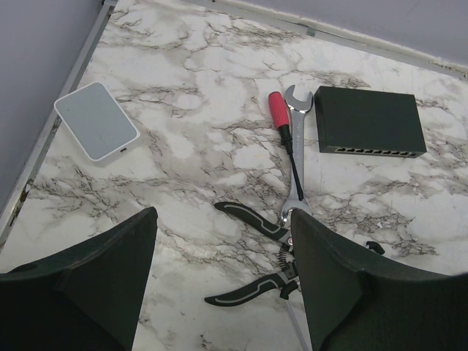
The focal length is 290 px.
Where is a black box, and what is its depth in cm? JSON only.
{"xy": [366, 122], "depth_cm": 42.0}
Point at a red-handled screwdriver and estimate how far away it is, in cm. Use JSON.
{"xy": [278, 109], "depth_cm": 41.7}
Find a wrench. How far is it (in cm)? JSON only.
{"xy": [300, 107], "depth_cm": 43.4}
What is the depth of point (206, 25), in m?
0.467
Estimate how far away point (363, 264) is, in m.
0.078
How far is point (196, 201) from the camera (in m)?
0.371
